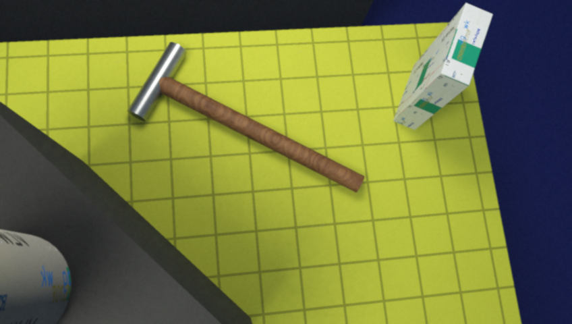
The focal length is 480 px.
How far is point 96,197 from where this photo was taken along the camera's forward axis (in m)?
0.357

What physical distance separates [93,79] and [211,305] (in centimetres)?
42.4

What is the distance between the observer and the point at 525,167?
135.1 cm

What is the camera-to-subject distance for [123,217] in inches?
15.53

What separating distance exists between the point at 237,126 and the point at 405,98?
23.1 centimetres

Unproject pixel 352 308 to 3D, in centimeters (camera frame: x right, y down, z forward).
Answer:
(8.5, 18.7, 61.9)

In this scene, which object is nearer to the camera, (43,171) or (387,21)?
(43,171)

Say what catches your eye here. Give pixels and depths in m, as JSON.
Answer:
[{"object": "hammer", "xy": [231, 119], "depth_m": 0.634}, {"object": "box", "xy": [444, 67], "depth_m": 0.520}]

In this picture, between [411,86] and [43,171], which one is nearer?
[43,171]

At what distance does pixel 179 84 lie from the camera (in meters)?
0.640

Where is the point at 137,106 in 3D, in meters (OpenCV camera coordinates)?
(-0.191, -0.071, 0.624)

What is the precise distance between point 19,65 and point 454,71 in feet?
1.818

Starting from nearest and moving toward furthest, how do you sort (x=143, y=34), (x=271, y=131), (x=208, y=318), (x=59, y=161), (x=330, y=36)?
(x=208, y=318)
(x=59, y=161)
(x=271, y=131)
(x=330, y=36)
(x=143, y=34)

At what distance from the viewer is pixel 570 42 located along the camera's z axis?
4.777 feet

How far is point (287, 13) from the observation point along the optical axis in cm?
119.6

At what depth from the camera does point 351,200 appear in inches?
25.60

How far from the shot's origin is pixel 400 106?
67.3 cm

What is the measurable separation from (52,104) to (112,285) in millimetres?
422
